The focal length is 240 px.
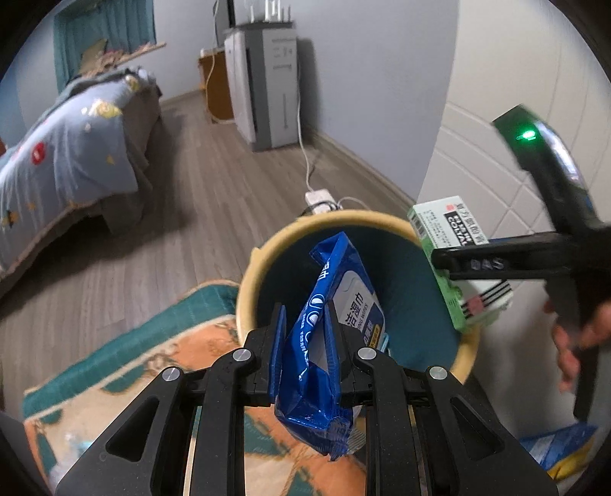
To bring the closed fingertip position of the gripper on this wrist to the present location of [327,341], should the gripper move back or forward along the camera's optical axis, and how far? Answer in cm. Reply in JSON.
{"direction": "back", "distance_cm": 3.9}

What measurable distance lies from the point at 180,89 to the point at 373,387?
334.0 cm

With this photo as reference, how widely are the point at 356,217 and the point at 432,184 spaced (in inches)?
7.76

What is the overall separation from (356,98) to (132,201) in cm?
83.5

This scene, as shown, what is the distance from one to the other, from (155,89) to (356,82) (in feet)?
5.87

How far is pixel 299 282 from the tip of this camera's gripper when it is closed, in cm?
18.5

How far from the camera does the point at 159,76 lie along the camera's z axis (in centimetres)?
182.7

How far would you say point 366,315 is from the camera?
15.3 cm

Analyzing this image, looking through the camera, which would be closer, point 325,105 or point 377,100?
point 377,100

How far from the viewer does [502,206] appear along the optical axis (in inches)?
9.66

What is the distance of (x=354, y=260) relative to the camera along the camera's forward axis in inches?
6.41

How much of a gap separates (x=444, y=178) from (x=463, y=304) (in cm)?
26.0

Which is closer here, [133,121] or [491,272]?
[491,272]

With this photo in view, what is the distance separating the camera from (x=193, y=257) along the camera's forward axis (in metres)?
0.59

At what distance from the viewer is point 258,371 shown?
72mm

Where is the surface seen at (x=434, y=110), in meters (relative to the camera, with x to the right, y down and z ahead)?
(0.301, -0.332, 0.418)

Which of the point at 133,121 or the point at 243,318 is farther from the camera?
the point at 133,121

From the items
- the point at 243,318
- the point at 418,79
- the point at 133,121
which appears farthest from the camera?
the point at 133,121

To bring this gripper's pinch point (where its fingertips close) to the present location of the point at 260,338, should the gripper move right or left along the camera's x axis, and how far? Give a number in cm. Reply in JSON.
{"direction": "left", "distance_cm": 1.8}

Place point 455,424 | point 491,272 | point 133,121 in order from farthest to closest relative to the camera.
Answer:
1. point 133,121
2. point 491,272
3. point 455,424

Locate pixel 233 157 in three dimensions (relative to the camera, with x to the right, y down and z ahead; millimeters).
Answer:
(-327, -426, 958)

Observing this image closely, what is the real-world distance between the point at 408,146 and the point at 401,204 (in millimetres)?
181

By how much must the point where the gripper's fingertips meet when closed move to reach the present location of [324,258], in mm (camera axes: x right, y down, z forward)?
(13, -31, 32)

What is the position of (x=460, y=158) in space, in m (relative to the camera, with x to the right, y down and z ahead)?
(0.242, -0.146, 0.288)

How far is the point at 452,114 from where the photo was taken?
0.26 m

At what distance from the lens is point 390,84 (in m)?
0.49

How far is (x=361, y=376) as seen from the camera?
69mm
